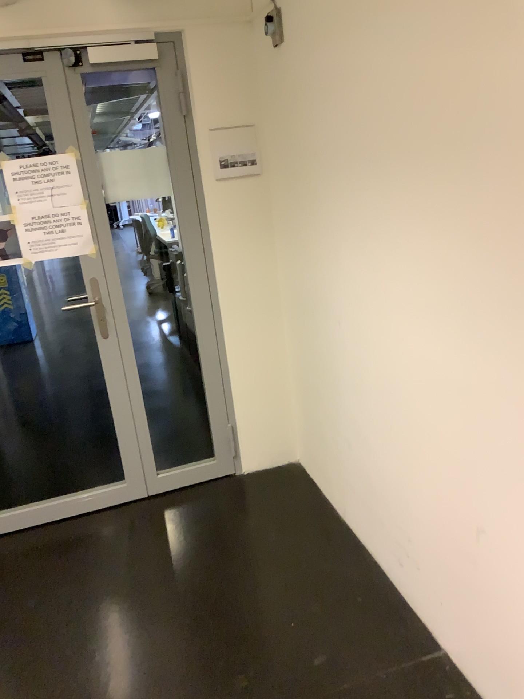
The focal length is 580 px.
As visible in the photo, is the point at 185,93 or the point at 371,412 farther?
the point at 185,93

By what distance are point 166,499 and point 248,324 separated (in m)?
0.97

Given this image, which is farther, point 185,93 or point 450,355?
point 185,93

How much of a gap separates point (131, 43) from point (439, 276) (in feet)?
5.53

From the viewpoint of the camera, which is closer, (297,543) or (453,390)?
(453,390)

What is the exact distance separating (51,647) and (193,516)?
840mm

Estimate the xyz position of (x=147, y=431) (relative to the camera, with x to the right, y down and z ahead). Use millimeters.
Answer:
(-707, 558, 3613)

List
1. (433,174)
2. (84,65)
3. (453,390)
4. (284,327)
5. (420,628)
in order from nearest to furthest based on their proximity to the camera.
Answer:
1. (433,174)
2. (453,390)
3. (420,628)
4. (84,65)
5. (284,327)

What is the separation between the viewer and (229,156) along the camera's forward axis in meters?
2.61

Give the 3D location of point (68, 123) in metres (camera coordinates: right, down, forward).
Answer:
(-0.80, -0.91, 2.40)

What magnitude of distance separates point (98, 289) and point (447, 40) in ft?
6.00

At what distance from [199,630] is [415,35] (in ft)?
6.46

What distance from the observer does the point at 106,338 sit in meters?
2.68

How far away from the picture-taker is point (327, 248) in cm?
217

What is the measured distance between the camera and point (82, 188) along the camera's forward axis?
2.49 meters

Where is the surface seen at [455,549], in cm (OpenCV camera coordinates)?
(56, 59, 166)

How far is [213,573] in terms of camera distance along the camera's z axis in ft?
7.66

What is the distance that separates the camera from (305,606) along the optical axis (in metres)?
2.11

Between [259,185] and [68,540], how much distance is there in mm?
1852

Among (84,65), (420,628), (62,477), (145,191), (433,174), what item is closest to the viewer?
(433,174)

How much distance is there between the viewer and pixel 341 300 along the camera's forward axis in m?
2.14

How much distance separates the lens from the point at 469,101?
4.07ft

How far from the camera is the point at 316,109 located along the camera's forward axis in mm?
2012
